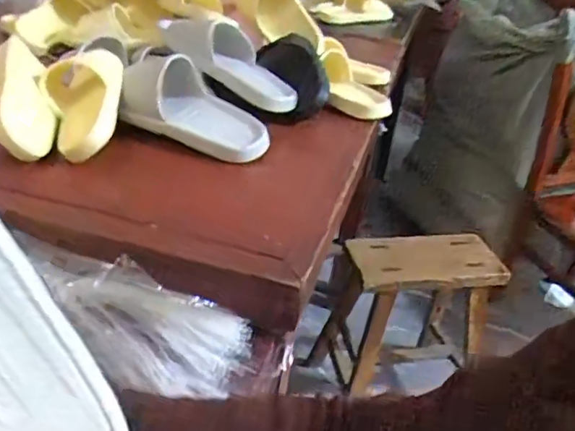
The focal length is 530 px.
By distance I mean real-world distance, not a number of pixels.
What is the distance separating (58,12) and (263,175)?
587 millimetres

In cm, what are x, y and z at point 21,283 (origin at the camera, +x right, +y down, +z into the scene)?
(-14.3, 3.7, 28.3)

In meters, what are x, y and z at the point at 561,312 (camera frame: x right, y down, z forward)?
(0.953, 0.336, 1.834)

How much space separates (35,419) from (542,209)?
1.70 m

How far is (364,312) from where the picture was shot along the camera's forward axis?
55.34 inches

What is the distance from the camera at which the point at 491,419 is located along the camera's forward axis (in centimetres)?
33.8

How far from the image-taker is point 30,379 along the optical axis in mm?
278

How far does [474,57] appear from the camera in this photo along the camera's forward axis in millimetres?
1634

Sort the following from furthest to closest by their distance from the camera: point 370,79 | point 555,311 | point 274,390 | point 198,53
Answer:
point 555,311
point 370,79
point 198,53
point 274,390

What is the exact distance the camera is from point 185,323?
1.744 feet

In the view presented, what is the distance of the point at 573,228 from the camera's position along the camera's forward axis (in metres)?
1.72

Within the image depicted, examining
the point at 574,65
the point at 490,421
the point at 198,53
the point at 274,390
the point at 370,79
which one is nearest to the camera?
the point at 490,421

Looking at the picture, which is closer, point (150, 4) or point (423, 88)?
point (150, 4)

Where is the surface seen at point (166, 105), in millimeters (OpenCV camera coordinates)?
(-172, -156, 750)

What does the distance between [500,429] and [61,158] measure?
1.856 ft

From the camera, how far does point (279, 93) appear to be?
2.689 feet

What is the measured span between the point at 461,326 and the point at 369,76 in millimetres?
874

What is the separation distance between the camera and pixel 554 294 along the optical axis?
181.9 cm

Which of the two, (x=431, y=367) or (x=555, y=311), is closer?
(x=431, y=367)

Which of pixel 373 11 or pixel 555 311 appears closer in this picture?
pixel 373 11

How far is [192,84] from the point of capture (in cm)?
75.2

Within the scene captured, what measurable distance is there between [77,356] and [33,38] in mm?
959
